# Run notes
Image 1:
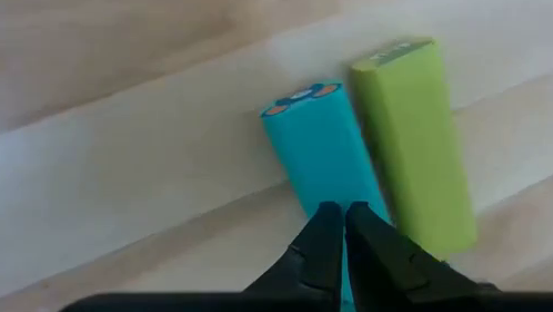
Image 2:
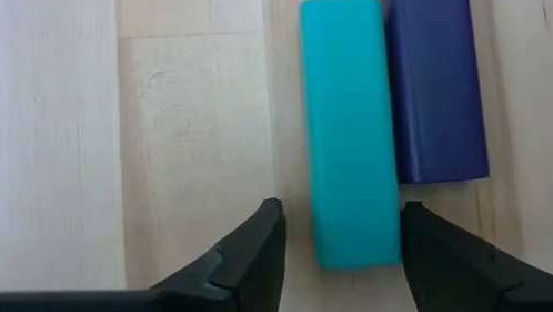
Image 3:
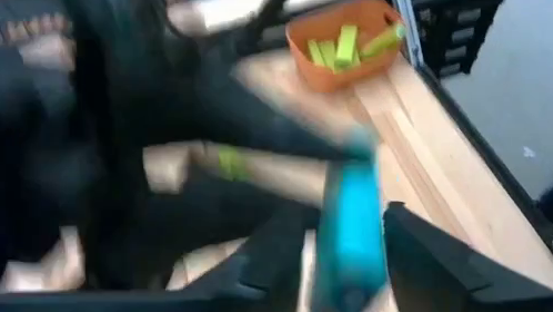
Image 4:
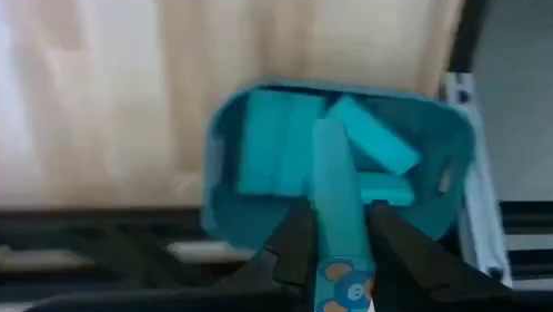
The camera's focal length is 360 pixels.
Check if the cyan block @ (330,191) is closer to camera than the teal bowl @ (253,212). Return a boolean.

true

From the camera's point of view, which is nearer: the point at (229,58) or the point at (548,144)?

the point at (229,58)

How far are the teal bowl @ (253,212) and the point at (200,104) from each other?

3.2 inches

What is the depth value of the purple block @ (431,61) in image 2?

3.9 inches

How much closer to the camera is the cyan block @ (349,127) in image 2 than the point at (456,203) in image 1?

0.9 inches

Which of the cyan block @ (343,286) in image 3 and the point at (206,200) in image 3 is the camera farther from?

the point at (206,200) in image 3

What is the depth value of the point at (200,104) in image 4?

9.7 inches

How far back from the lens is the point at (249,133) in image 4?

9.5 inches

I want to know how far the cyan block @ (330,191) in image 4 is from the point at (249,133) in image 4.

5.6 inches

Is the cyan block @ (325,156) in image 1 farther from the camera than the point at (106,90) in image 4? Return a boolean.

false

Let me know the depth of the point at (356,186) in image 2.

3.8 inches

